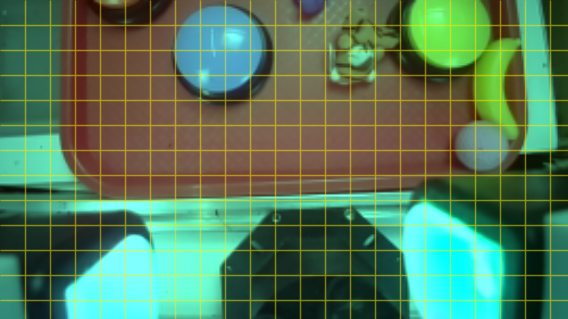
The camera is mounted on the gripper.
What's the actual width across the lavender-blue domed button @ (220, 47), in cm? About 8.1 cm.
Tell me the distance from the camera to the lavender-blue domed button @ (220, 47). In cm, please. About 26.9 cm.
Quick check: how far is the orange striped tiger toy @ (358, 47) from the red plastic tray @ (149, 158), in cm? About 20.4 cm.
